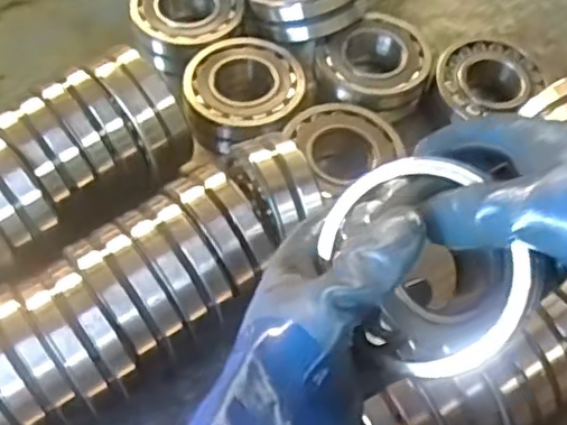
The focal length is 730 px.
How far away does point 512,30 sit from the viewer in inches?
33.33

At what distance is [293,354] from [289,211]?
23.3 centimetres

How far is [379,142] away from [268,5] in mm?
196

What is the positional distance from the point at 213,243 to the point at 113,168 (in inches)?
5.14

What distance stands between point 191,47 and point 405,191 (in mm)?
427

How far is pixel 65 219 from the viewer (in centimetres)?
59.5

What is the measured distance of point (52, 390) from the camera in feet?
1.607

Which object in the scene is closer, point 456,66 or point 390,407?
point 390,407

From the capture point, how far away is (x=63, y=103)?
23.42 inches

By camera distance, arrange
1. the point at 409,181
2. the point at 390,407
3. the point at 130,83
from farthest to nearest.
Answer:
1. the point at 130,83
2. the point at 390,407
3. the point at 409,181

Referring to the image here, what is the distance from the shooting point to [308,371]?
331 mm

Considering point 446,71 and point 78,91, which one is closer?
point 78,91

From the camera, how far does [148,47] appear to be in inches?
30.64

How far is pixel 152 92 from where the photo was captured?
611 millimetres

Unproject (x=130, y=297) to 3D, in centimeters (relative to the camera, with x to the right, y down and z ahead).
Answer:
(-10.7, 6.0, 51.0)

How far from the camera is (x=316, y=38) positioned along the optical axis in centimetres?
75.9

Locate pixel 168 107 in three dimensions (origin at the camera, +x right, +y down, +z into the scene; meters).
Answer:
(-0.096, -0.088, 0.618)

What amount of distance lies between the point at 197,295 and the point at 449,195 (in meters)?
0.224

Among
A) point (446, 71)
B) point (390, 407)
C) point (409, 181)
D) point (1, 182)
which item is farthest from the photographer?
point (446, 71)

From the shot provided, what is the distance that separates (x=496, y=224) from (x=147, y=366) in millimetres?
295

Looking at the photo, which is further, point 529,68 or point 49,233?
point 529,68

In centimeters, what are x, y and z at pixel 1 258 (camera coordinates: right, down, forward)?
(-21.6, 3.5, 56.4)

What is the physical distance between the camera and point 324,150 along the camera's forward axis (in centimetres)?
69.8
